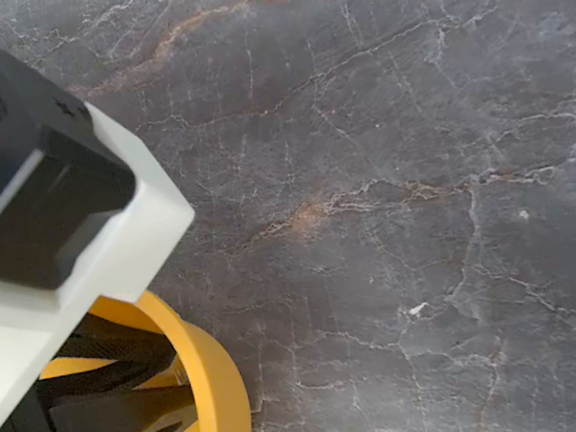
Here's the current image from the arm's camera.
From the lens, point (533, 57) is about twenty-two centimetres away.
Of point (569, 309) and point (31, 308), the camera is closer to point (31, 308).
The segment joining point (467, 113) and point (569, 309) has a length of eight centimetres.
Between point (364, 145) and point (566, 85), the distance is seven centimetres.
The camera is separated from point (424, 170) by twenty-two centimetres.
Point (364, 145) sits twenty-three centimetres from the camera.
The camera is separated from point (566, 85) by twenty-one centimetres.
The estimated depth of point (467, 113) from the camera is twenty-two centimetres.
